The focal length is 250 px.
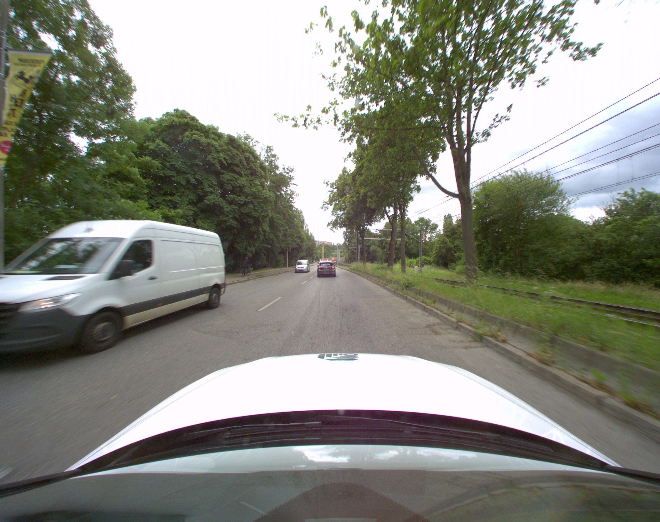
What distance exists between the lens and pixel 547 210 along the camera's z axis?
67.4ft

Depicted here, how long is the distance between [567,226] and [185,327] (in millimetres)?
26238

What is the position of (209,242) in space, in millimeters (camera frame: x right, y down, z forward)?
(-4160, -566, 8182)

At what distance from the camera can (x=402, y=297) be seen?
9.86 m

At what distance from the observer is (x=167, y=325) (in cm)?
599

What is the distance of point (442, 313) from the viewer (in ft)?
20.8

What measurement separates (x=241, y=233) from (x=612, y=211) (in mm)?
29712

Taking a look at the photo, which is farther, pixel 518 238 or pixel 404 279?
pixel 518 238

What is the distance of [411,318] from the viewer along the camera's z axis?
638 centimetres

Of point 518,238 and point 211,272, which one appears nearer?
point 211,272

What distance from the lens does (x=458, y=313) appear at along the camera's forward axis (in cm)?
575

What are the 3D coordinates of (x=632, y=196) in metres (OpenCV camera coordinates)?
(17.50, -3.63, 14.52)

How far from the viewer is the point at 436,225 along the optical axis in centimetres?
6398

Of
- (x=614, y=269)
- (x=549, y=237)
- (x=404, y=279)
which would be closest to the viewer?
(x=404, y=279)

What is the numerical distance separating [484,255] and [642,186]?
703 inches

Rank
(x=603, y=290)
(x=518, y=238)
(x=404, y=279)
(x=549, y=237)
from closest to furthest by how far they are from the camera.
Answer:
1. (x=404, y=279)
2. (x=603, y=290)
3. (x=549, y=237)
4. (x=518, y=238)

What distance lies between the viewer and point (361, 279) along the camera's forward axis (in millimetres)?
19970

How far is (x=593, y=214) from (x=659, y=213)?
9.73ft

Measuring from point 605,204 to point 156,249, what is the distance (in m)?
27.0

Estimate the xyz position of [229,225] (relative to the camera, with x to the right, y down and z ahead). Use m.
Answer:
(-10.73, -3.40, 25.08)

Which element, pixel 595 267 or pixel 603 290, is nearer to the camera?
pixel 603 290

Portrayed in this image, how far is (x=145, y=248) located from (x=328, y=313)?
5.28 m

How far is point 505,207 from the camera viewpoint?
21.3 metres
